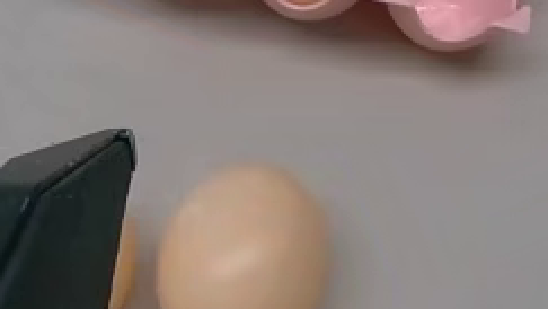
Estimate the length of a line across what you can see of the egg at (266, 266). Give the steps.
Actual size ≈ 3.7 cm
Opposite edges: (158, 257), (327, 271)
Size in pixels = sqrt((327 - 158)^2 + (271 - 257)^2) = 170 px
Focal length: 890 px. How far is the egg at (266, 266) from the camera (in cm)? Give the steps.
Distance from the camera = focal length * actual size / size in pixels = 890 * 3.7 / 170 = 19.4 cm
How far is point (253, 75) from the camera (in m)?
0.254
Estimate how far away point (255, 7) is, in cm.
27.4
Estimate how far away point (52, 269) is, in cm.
7.7
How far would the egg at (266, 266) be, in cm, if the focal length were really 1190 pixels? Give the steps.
Distance from the camera = focal length * actual size / size in pixels = 1190 * 3.7 / 170 = 25.9 cm
